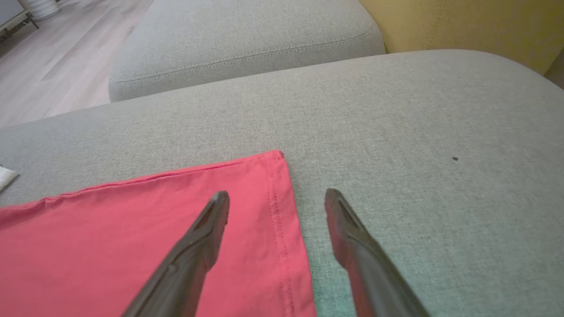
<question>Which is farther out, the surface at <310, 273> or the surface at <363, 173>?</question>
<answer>The surface at <363, 173></answer>
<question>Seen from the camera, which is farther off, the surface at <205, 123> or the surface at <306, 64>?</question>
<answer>The surface at <306, 64></answer>
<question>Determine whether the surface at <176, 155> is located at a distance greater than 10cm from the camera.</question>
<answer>Yes</answer>
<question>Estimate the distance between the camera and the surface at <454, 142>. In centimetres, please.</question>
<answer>19.7cm</answer>
